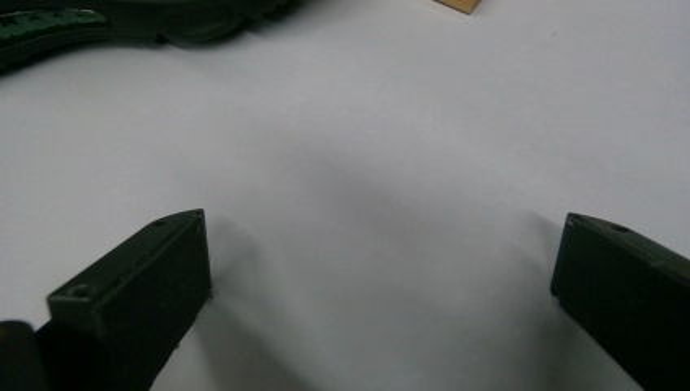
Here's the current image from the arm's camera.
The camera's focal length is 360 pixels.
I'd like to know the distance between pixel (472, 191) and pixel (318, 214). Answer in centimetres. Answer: 4.5
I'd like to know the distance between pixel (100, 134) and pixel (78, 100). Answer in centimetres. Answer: 2.1
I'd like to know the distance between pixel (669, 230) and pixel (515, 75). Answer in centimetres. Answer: 7.2
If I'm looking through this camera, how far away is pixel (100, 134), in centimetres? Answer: 10.7
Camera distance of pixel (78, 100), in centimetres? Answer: 11.6
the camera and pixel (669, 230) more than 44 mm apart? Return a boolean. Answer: true
